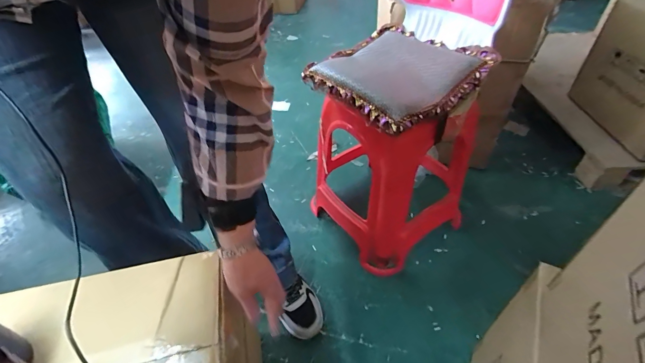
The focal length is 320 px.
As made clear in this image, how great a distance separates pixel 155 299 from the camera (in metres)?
0.45

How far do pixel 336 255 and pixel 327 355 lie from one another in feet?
0.89

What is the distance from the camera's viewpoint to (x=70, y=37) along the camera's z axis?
0.47 metres

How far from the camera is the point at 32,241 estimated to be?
104.2 cm

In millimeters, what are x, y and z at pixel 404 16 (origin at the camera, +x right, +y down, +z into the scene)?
(215, -430, 825)

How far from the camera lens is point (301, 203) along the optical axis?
108.2cm

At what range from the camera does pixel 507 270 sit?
2.881 ft

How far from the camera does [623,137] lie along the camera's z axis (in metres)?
1.11

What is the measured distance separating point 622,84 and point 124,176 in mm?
1477

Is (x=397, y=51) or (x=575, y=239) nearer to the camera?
(x=397, y=51)

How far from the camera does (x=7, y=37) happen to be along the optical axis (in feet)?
1.29

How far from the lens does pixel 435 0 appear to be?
2.349 feet

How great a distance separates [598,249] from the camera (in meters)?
0.48

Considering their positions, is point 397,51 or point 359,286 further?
point 359,286

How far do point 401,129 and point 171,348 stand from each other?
1.567 ft

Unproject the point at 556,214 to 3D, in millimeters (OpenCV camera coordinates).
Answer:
(726, 101, 977)

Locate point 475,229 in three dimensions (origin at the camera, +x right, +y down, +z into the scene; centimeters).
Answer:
(48.2, 15.2, 99.2)

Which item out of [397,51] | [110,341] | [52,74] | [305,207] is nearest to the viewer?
[110,341]

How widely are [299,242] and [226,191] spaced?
24.45 inches

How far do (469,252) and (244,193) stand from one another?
0.77 meters

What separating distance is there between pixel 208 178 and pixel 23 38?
0.31 meters

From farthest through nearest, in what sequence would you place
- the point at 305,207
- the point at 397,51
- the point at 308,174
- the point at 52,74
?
the point at 308,174
the point at 305,207
the point at 397,51
the point at 52,74

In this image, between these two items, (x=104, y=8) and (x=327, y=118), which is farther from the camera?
(x=327, y=118)
